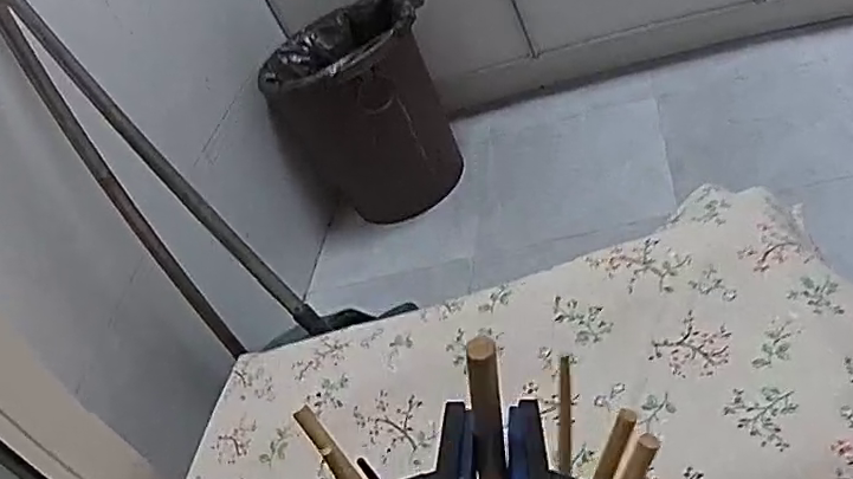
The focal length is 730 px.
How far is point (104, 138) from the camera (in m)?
0.776
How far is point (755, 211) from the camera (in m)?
0.561
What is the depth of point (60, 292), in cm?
67.2
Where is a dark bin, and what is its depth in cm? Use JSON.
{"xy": [349, 88], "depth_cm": 101.5}
